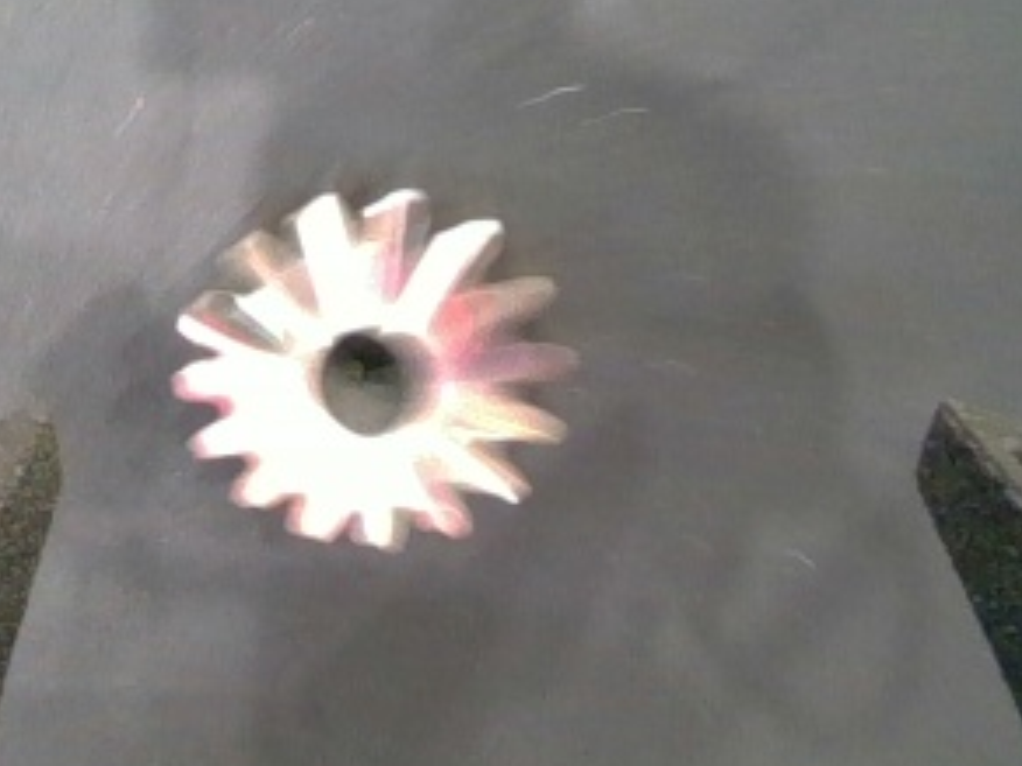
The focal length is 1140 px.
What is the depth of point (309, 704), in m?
0.209
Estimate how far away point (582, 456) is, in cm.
18.5
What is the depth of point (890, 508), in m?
0.188
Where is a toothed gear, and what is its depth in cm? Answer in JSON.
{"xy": [365, 369], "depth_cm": 15.4}
